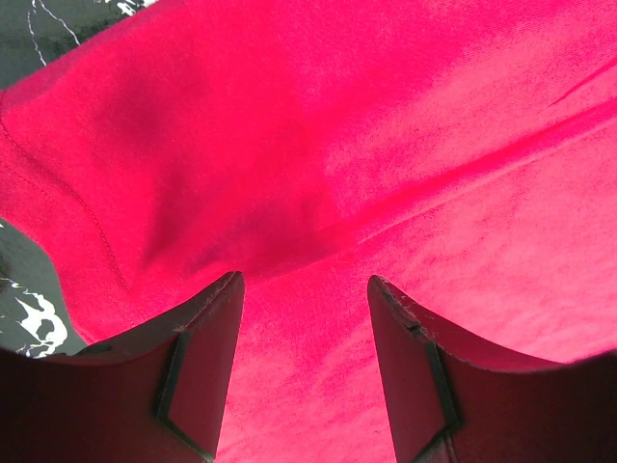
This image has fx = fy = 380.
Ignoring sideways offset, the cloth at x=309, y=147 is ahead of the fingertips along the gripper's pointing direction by 1.5 in.
